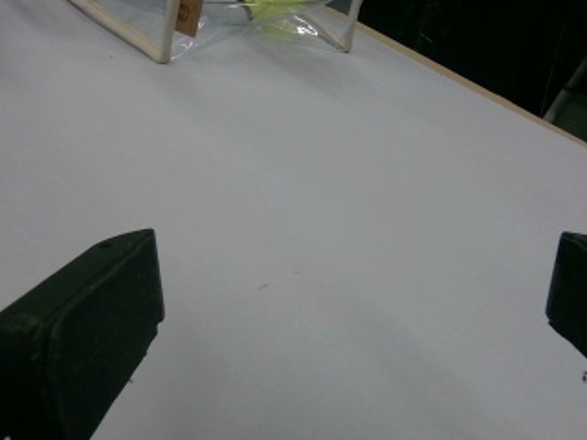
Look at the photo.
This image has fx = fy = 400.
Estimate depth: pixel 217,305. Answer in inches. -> 7.1 inches
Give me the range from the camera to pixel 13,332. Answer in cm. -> 5.5 centimeters
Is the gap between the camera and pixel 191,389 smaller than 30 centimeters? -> yes
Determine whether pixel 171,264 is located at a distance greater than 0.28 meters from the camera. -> no
